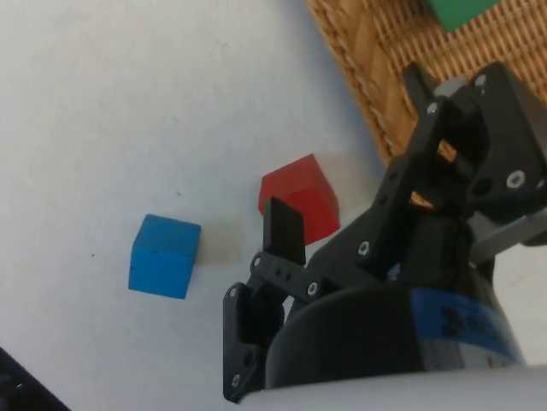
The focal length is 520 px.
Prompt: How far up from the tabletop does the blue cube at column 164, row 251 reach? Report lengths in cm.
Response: The blue cube at column 164, row 251 stands 5.0 centimetres high.

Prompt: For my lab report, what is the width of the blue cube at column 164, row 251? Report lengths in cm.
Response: The estimated width of the blue cube at column 164, row 251 is 5.0 centimetres.

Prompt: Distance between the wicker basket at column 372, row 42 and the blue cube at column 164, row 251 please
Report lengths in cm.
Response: Taking depth into account, the wicker basket at column 372, row 42 and the blue cube at column 164, row 251 are 22.8 centimetres apart.

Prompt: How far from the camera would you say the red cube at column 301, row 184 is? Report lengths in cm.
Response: Along the camera's viewing axis, the red cube at column 301, row 184 is 39.2 centimetres out.

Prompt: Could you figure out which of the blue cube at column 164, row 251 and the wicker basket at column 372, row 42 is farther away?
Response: Between the wicker basket at column 372, row 42 and the blue cube at column 164, row 251, the one that lies farther from the camera is the blue cube.

